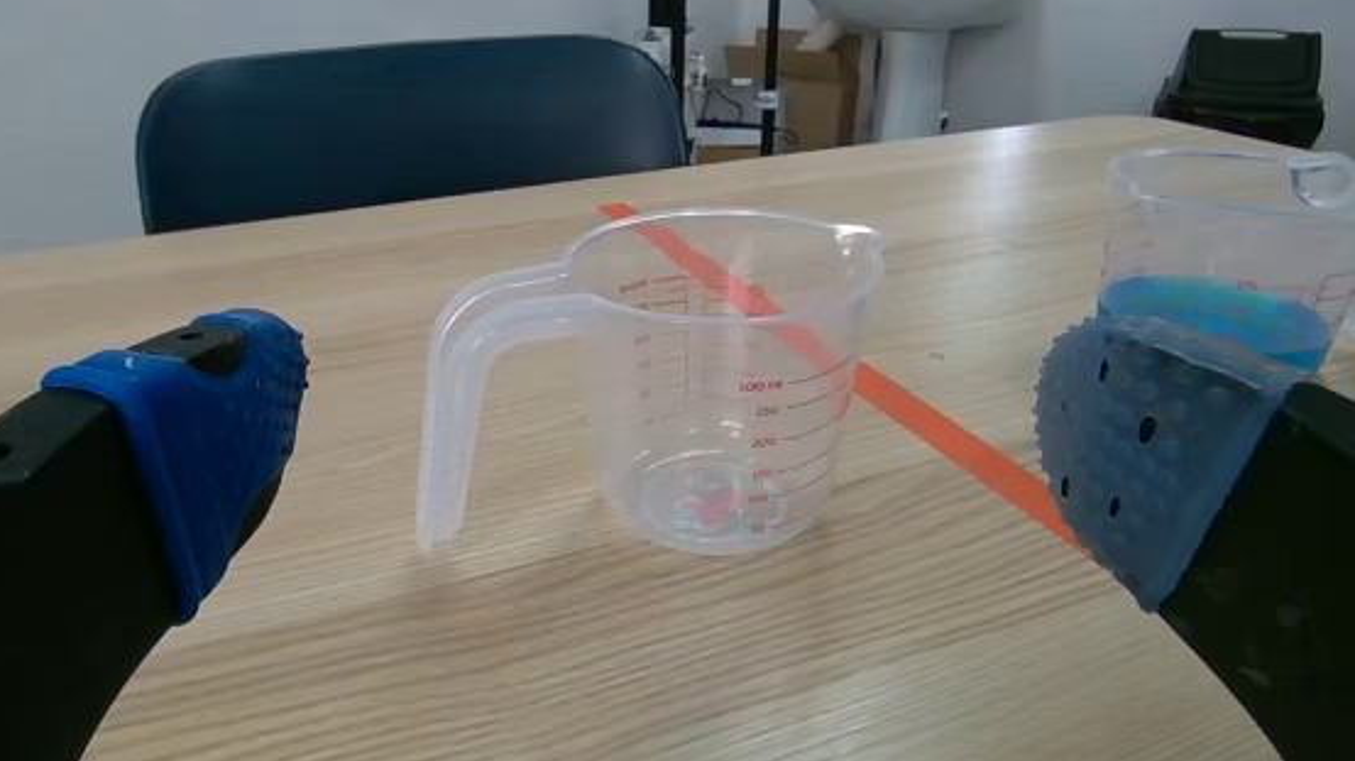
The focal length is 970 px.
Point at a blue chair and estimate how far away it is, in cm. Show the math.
Position in the image: (404, 118)
Edge pixels: (135, 153), (676, 83)
Size in pixels = √((676 − 135)² + (153 − 83)²) = 546 px
True size ≈ 43.6 cm
Distance from the camera = focal length × true size ÷ size in pixels = 970 × 43.6 ÷ 546 = 77.5 cm
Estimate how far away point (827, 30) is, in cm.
242.8
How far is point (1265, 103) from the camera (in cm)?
228.8
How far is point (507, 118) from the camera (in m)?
0.78
